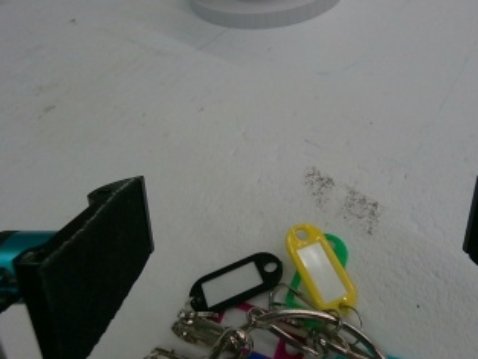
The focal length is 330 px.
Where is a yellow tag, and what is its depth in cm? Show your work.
Position in the image: (319, 269)
Opposite edges: (298, 224), (341, 310)
Span in the image = sqrt((341 - 298)^2 + (310 - 224)^2) = 96 px
Actual span ≈ 4.5 cm
Depth = focal length * actual span / span in the image = 330 * 4.5 / 96 = 15.5 cm
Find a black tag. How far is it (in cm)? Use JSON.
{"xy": [234, 283], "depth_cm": 16.2}
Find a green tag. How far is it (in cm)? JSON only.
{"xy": [336, 243], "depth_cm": 17.2}
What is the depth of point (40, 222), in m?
0.20
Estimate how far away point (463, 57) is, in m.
0.26
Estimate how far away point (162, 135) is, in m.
0.23
